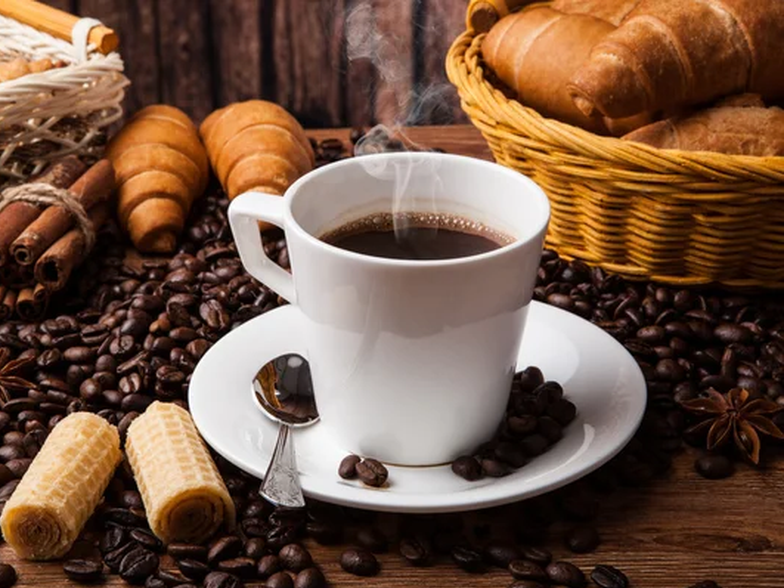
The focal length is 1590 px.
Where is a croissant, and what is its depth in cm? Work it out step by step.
Pixel: (157, 175)
Edges: (152, 251), (163, 105)
Size in pixels = sqrt((163 - 152)**2 + (251 - 105)**2) = 146 px
True size ~ 6.3 cm
Depth = focal length * true size / size in pixels = 1590 * 6.3 / 146 = 68.6 cm
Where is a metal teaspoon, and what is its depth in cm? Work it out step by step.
Pixel: (290, 412)
Edges: (284, 506), (287, 355)
Size in pixels = sqrt((287 - 284)**2 + (506 - 355)**2) = 151 px
True size ~ 4.7 cm
Depth = focal length * true size / size in pixels = 1590 * 4.7 / 151 = 49.5 cm
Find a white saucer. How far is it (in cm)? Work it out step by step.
Pixel: (428, 485)
Edges: (194, 418), (641, 414)
Size in pixels = sqrt((641 - 194)**2 + (418 - 414)**2) = 447 px
True size ~ 13.7 cm
Depth = focal length * true size / size in pixels = 1590 * 13.7 / 447 = 48.7 cm
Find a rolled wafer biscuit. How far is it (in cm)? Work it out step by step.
Pixel: (61, 486)
Edges: (19, 556), (102, 418)
Size in pixels = sqrt((102 - 19)**2 + (556 - 418)**2) = 161 px
True size ~ 4.7 cm
Depth = focal length * true size / size in pixels = 1590 * 4.7 / 161 = 46.4 cm
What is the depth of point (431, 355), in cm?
45.9
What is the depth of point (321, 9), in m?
0.882
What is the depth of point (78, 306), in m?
0.612
